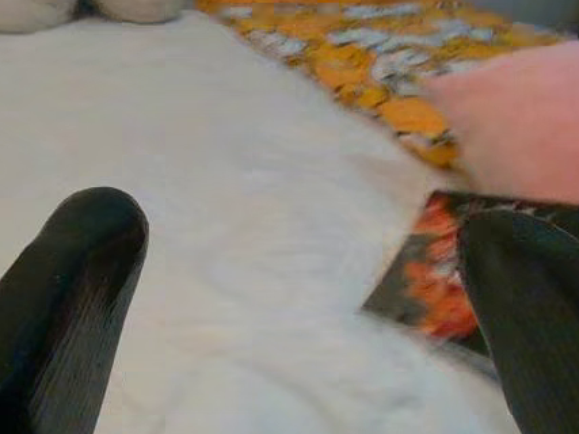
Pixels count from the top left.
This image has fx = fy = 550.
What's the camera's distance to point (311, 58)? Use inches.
37.2 inches.
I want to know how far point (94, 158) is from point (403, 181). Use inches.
13.6 inches.
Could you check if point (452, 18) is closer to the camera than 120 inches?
Yes.
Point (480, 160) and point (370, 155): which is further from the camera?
Point (370, 155).
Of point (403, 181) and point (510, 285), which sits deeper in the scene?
Point (403, 181).
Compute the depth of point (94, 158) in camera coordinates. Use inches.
23.5 inches.
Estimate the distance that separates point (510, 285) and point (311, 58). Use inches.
35.6 inches.
